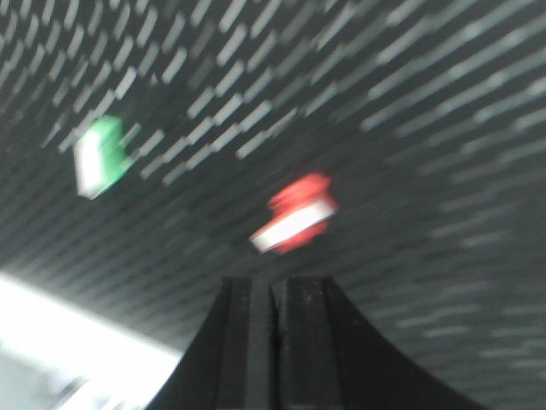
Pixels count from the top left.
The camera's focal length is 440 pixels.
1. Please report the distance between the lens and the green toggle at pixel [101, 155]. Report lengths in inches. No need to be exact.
11
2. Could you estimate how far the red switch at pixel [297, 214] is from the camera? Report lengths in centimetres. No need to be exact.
26
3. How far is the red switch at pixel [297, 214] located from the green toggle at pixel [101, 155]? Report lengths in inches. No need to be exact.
5
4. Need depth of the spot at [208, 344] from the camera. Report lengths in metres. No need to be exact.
0.08
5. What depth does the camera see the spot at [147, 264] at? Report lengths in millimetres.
315
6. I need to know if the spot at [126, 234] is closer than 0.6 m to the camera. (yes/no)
Yes
